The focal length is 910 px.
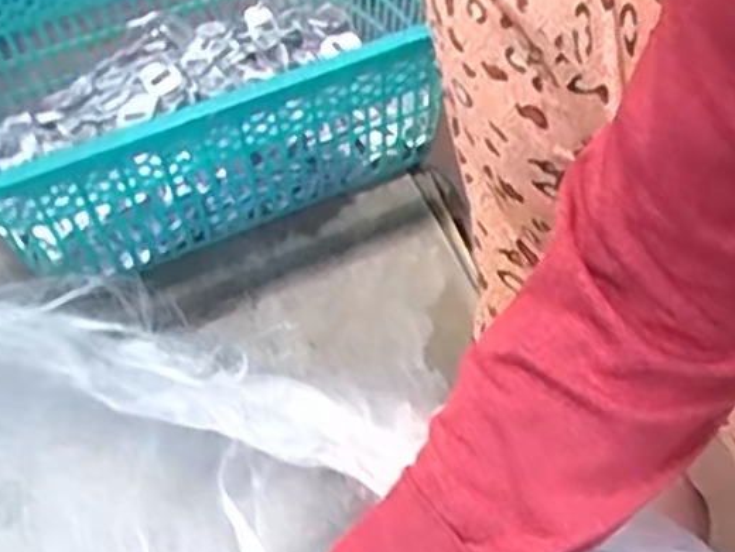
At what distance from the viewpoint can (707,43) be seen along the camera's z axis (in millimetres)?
255

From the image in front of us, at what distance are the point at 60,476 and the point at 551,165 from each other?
0.41 metres

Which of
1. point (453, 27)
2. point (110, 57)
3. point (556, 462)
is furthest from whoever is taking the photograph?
point (110, 57)

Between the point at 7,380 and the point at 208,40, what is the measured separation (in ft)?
1.30

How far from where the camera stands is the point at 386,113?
0.75m

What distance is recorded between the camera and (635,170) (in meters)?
0.30

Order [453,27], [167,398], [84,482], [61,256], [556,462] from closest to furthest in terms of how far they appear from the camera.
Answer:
[556,462]
[453,27]
[167,398]
[84,482]
[61,256]

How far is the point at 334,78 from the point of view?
0.68m

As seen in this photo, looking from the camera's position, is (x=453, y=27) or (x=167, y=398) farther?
(x=167, y=398)

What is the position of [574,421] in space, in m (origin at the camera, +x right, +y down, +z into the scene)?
(0.077, 0.054, 0.337)

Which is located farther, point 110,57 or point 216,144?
point 110,57

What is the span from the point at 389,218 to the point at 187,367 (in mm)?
280

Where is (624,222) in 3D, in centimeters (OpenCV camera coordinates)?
(8.9, -1.9, 31.2)

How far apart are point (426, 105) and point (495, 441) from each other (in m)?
0.48

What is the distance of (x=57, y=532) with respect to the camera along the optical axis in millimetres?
606

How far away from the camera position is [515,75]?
394 mm

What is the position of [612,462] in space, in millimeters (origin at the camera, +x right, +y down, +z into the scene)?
(93, 71, 341)

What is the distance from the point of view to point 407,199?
0.79 metres

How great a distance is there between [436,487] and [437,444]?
0.055 feet

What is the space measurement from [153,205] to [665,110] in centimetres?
49.1

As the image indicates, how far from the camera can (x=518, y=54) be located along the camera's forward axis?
1.279 feet

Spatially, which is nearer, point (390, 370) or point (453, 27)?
point (453, 27)

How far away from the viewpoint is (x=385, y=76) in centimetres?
70.3
